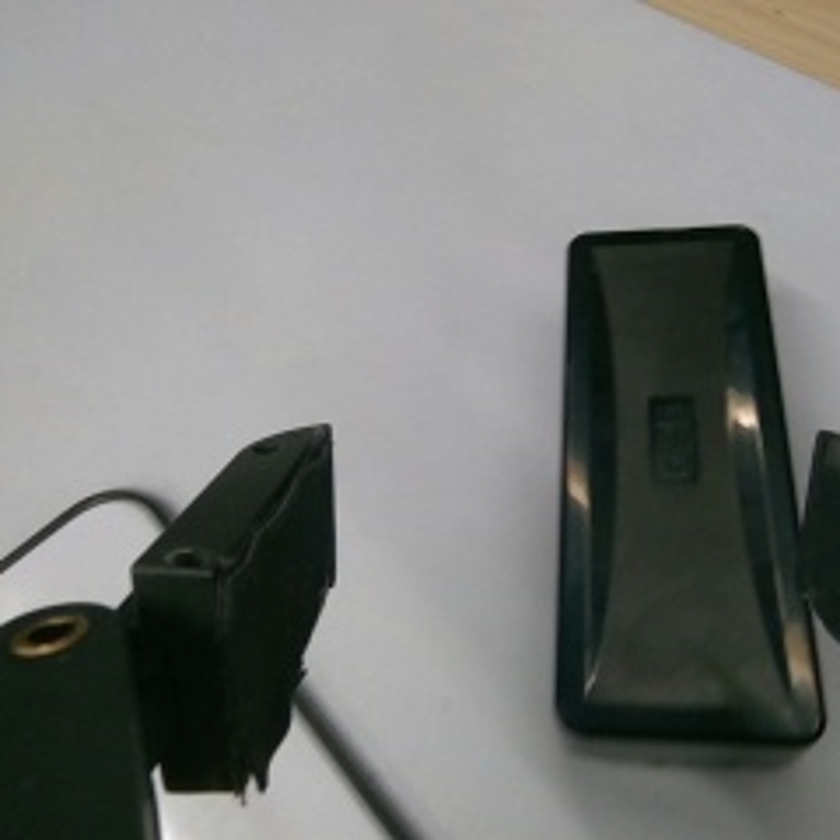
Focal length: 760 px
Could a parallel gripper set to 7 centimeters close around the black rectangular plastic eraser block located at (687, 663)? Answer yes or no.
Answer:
yes
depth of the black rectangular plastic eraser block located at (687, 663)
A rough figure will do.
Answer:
15 centimeters
